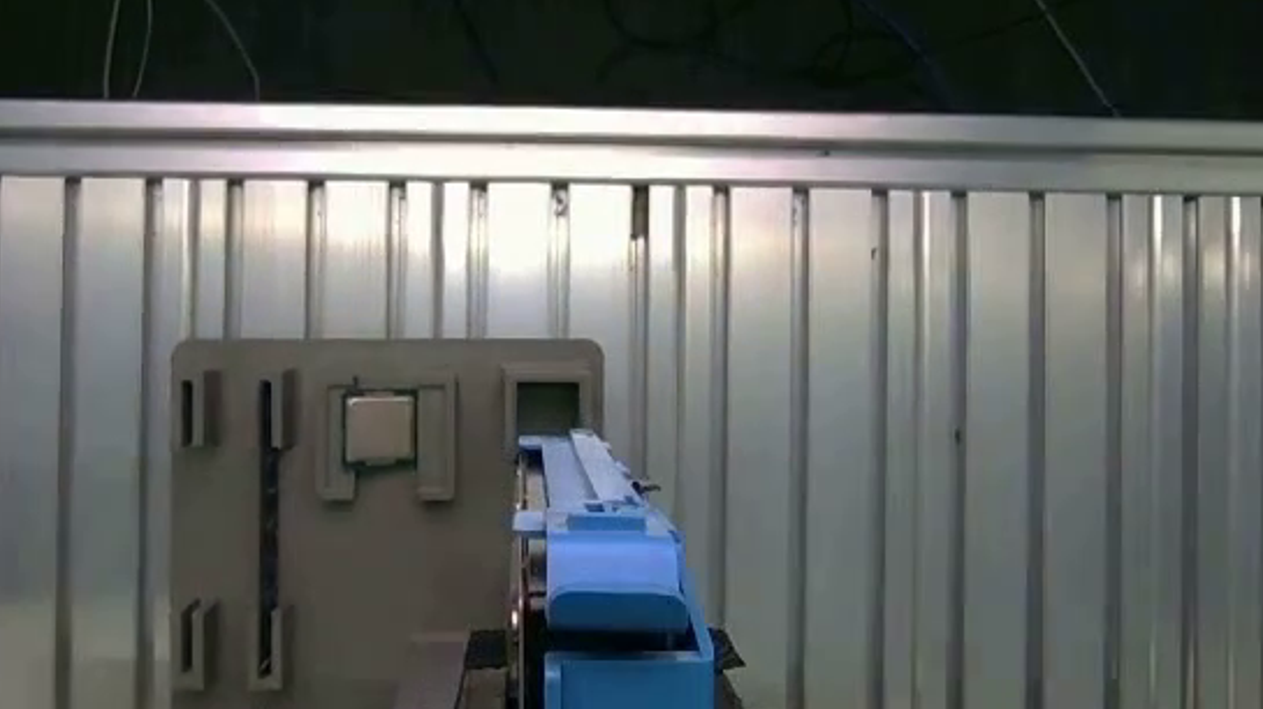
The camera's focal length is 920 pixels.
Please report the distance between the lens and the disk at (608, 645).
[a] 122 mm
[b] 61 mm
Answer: a
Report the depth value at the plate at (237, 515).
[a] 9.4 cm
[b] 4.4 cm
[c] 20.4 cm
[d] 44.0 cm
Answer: d
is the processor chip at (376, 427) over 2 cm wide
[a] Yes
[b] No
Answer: a
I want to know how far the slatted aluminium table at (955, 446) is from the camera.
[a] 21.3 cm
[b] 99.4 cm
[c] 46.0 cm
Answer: c
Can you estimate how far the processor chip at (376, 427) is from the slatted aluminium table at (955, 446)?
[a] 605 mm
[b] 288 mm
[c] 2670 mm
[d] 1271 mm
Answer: b
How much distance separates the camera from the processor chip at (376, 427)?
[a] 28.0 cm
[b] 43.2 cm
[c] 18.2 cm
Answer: b
